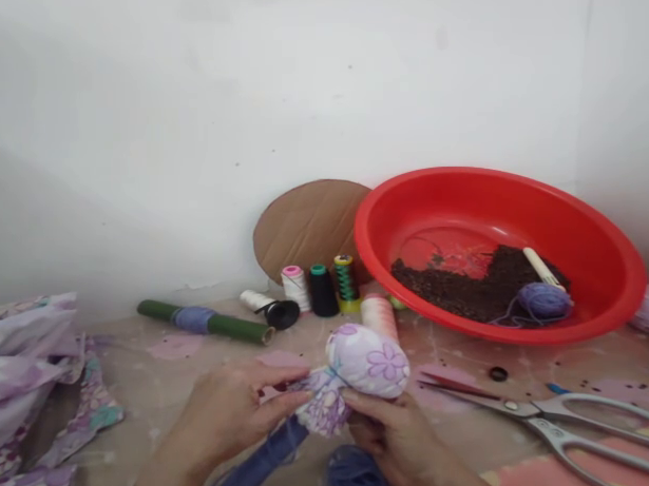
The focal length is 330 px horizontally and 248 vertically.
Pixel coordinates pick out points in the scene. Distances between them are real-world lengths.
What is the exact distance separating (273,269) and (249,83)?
412 millimetres

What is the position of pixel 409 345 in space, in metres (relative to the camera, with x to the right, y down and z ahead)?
(0.120, 0.194, 0.511)

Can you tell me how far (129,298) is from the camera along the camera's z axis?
635 mm

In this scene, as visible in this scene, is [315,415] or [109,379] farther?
[109,379]

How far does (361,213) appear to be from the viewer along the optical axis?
52.5 centimetres

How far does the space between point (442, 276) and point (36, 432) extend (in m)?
0.624

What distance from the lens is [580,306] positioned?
51.1cm

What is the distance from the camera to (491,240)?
0.648 m

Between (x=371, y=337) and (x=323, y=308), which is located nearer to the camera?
(x=371, y=337)

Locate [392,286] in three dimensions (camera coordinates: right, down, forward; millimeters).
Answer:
(88, 73, 450)

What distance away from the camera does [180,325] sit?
0.569 m

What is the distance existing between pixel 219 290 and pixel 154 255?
153mm

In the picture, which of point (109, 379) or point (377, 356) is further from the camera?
point (109, 379)

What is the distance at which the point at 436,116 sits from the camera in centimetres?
57.6

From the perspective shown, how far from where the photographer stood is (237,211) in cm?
59.8

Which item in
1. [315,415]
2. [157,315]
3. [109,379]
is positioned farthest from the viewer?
[157,315]

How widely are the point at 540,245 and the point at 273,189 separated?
0.484 m

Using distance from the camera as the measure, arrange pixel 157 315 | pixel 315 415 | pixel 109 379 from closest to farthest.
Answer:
pixel 315 415
pixel 109 379
pixel 157 315

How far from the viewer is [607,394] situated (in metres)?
0.417

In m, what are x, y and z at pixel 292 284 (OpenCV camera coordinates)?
(-0.054, 0.090, 0.562)

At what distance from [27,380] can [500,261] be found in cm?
71.1

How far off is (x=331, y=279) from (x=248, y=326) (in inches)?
7.00

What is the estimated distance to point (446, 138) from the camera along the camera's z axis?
60.7 centimetres
